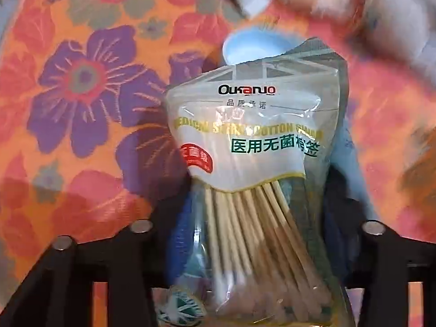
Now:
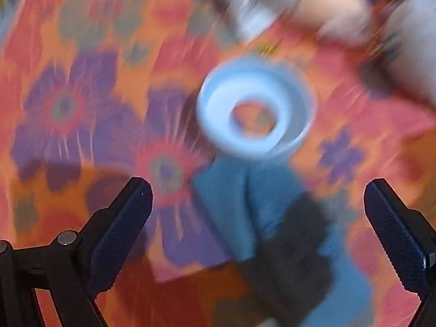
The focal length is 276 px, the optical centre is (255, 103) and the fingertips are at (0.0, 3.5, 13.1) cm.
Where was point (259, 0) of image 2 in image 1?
out of view
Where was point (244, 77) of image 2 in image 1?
[257, 42]
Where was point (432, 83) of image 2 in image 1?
[408, 48]
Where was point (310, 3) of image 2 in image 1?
out of view
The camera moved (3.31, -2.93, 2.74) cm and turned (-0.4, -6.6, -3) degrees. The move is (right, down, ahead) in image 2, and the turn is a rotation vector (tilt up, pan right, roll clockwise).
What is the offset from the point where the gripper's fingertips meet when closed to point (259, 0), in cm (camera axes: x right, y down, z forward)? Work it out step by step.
Match in image 1: out of view, so can't triangulate
Depth ≈ 20.7 cm
Right of the camera ≈ 0.3 cm
Down from the camera ≈ -8.1 cm
Offset = (right, down, depth) − fingertips = (0.3, -8.1, 20.7) − (0.0, 3.5, 13.1) = (0.3, -11.6, 7.6) cm
Would the fingertips close on that exact spot? no
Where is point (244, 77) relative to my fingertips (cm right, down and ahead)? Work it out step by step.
Match in image 1: (257, 42)
Lens distortion: small
Without the rotation = (257, 42) rotated by (0.4, 6.6, 3) degrees = (292, 40)
Disparity in x = 292 − 244 = 48 px
Pixels from centre = 292 − 255 = 37 px
Depth = (focal length × move right − pixels from centre × move ahead) / disparity = (276 × 3.31 − 37 × 2.74) / 48 = (913.56 − 101.38) / 48 = 812.18 / 48 = 16.9 cm
Right of the camera = (x − centre x) × depth / focal length = (244 − 255) × 16.9 / 276 = -0.7 cm
Down from the camera = (y − centre y) × depth / focal length = (77 − 103) × 16.9 / 276 = -1.6 cm
Offset = (right, down, depth) − fingertips = (-0.7, -1.6, 16.9) − (0.0, 3.5, 13.1) = (-0.7, -5.1, 3.8) cm
Would the fingertips close on that exact spot? no
